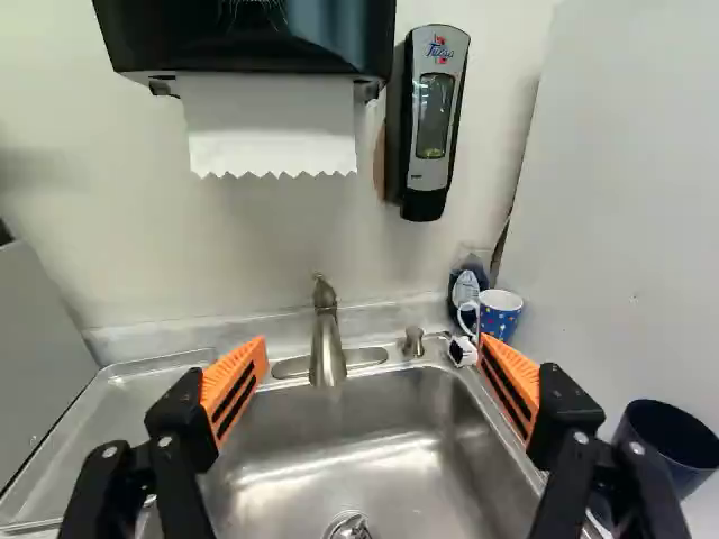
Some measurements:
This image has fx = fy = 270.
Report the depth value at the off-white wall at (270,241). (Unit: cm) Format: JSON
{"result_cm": 56.7}
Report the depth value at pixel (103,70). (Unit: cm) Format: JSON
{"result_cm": 39.4}
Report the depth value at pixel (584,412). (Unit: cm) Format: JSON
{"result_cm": 11.1}
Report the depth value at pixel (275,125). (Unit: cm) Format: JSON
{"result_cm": 32.7}
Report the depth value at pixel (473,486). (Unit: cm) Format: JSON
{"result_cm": 52.7}
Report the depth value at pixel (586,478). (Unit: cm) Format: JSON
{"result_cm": 8.9}
